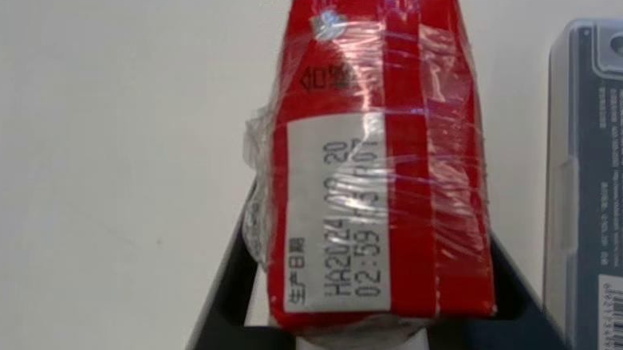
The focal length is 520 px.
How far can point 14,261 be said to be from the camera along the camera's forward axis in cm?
17.3

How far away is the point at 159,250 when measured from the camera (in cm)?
17.0

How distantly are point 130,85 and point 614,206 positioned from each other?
0.164m

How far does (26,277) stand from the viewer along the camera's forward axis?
171mm

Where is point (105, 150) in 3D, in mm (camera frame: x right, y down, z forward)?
(-73, -9, 183)

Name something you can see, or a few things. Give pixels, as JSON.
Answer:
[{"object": "milk", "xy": [376, 164]}]

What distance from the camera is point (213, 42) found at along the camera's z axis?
0.627ft

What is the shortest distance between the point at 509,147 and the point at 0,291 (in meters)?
0.175

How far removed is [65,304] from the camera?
167 millimetres

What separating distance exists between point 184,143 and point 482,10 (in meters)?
0.116

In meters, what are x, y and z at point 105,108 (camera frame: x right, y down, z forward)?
(-0.075, -0.024, 0.187)

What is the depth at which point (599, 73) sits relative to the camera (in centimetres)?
15.6

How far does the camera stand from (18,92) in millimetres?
193

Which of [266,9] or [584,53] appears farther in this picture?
[266,9]

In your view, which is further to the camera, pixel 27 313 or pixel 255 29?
pixel 255 29

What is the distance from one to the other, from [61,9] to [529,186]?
185mm

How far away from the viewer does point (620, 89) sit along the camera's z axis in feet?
0.506
